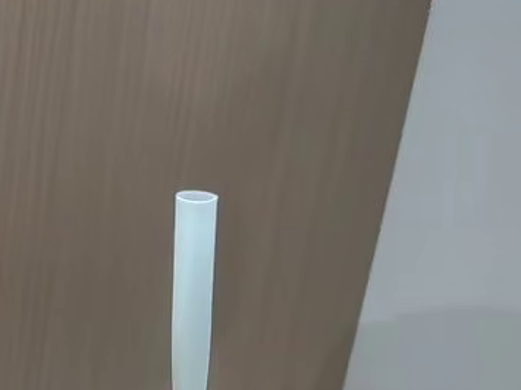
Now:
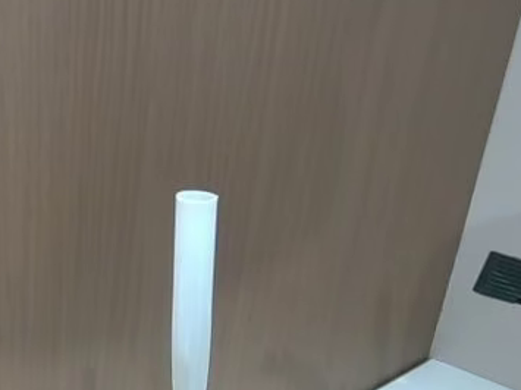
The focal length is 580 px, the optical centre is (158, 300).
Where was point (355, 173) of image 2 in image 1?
[257, 285]
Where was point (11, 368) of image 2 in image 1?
out of view
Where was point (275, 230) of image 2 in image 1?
hidden
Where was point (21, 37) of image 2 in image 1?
out of view
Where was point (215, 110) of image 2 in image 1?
[124, 239]
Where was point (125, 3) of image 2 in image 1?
[41, 152]
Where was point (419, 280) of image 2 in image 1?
[319, 374]
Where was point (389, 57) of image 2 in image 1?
[286, 183]
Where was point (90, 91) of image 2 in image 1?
[4, 231]
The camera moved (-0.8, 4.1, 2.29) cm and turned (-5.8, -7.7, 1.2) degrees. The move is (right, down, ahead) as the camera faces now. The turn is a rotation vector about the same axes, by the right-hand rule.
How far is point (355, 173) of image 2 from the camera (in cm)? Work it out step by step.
In image 1: (257, 285)
Lens distortion: small
With the camera's turn undone = (257, 285) rotated by (5.8, 7.7, -1.2) degrees = (340, 221)
Shift in y = 221 − 173 = 48 px
Pixels from centre = 221 − 300 = -79 px
Depth = (focal length × move down − pixels from centre × move ahead) / shift = (580 × 4.1 − (-79) × 2.29) / 48 = (2378 − (-180.91)) / 48 = 2558.91 / 48 = 53.3 cm
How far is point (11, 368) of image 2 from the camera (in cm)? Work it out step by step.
In image 1: out of view, so can't triangulate
Depth by eye ≈ 33.9 cm
